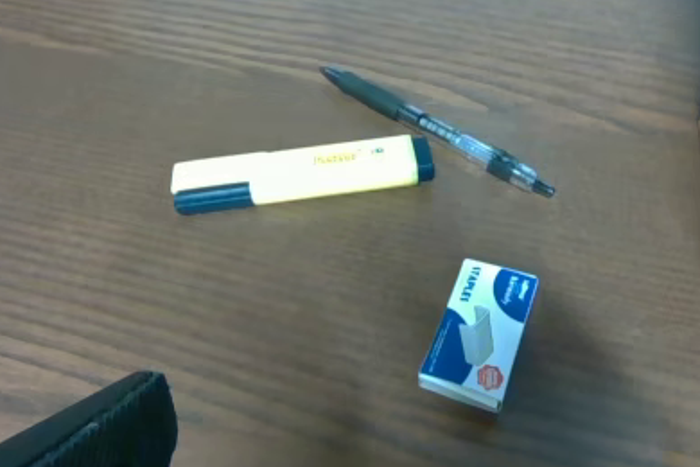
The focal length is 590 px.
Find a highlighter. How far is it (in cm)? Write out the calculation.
Location: (374, 164)
Edge pixels: (171, 190), (431, 156)
Apparent size = √((431 − 171)² + (190 − 156)²) = 262 px
True size ≈ 11.6 cm
Depth = focal length × true size ÷ apparent size = 590 × 11.6 ÷ 262 = 26.1 cm
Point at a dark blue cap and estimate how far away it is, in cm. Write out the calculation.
Location: (219, 198)
Edge pixels: (174, 205), (251, 194)
Apparent size = √((251 − 174)² + (205 − 194)²) = 78 px
True size ≈ 3.3 cm
Depth = focal length × true size ÷ apparent size = 590 × 3.3 ÷ 78 = 25.0 cm
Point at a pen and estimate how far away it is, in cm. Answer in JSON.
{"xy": [501, 164], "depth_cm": 27.9}
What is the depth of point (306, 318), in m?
0.233
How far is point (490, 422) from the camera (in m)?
0.209
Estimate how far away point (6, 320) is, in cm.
22.9
